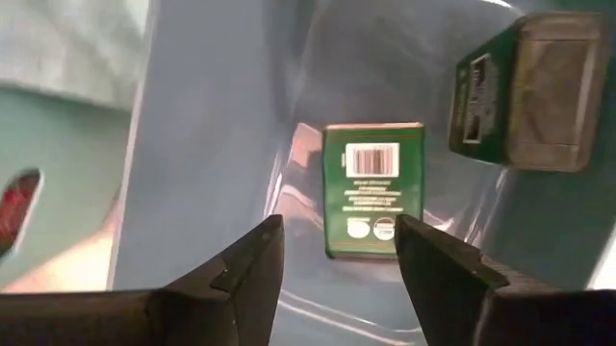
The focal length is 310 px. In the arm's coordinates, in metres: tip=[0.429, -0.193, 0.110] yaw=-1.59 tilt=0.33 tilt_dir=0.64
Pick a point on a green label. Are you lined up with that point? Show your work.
Green label: at (372, 158)
Going straight down, the gripper lands at: (356, 192)
Offset right in the image ≈ 0.010 m
Offset up in the image ≈ 0.020 m
Image right, in the arm's axes = (cos(yaw), sin(yaw)) = (cos(-1.59), sin(-1.59)) = (-0.019, -1.000)
Image up, in the arm's axes = (-sin(yaw), cos(yaw)) = (1.000, -0.019)
Move = offset right × image right + offset up × image up = 0.010 × (-0.019, -1.000) + 0.020 × (1.000, -0.019) = (0.020, -0.010) m
Target = tip + move = (0.429, -0.193) + (0.020, -0.010) = (0.449, -0.203) m
Distance to move = √(0.020² + (-0.010)²) = 0.022 m
Lined up (within 0.02 m)? 0.022 ≥ 0.02, so no
